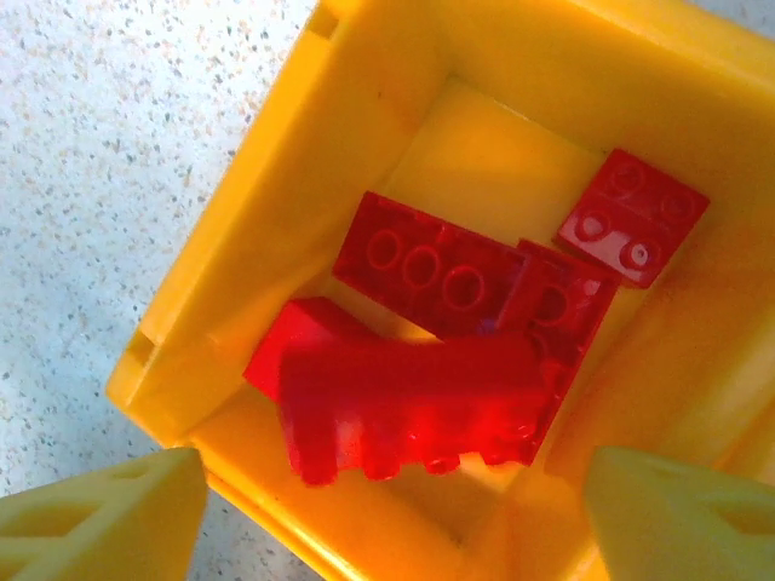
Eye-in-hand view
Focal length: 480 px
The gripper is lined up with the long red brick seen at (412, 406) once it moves 0.4 cm to the right and 0.1 cm up.
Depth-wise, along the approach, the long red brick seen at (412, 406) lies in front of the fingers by 1.9 cm.
